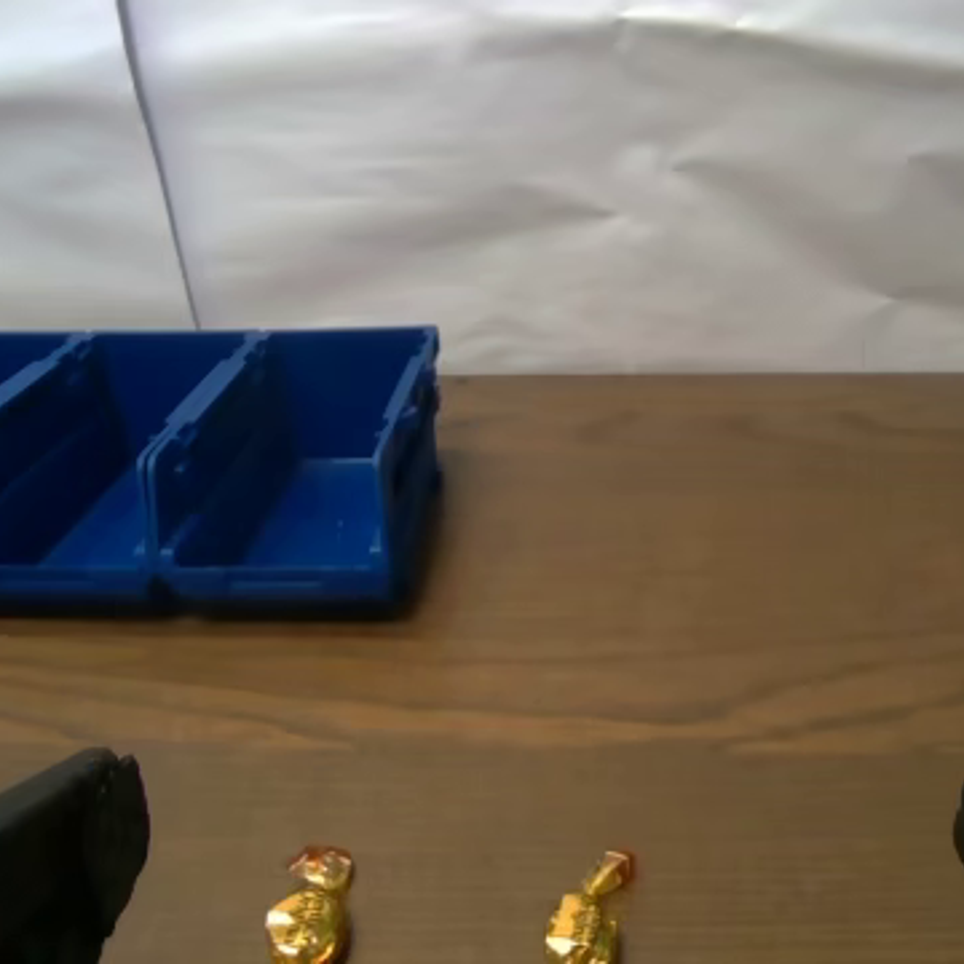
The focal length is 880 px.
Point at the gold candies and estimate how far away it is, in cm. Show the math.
Pixel: (311, 914)
Opposite edges: (275, 903), (347, 908)
Size in pixels = √((347 - 275)² + (908 - 903)²) = 72 px
Physical size ≈ 2.2 cm
Depth = focal length × physical size / size in pixels = 880 × 2.2 / 72 = 26.9 cm
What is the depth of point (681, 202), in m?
0.526
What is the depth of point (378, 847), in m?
0.288
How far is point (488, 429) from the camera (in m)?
0.546
